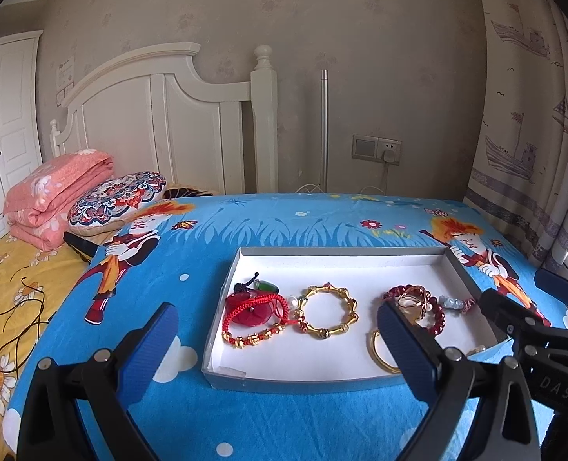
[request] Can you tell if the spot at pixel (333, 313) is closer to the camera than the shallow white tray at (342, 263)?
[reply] yes
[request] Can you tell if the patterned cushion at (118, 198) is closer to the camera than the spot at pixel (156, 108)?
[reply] yes
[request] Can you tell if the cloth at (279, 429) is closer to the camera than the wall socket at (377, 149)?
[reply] yes
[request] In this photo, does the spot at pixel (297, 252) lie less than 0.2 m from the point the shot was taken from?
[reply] no
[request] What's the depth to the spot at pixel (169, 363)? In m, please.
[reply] about 0.185 m
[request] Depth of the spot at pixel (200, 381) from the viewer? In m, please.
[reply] about 0.173 m
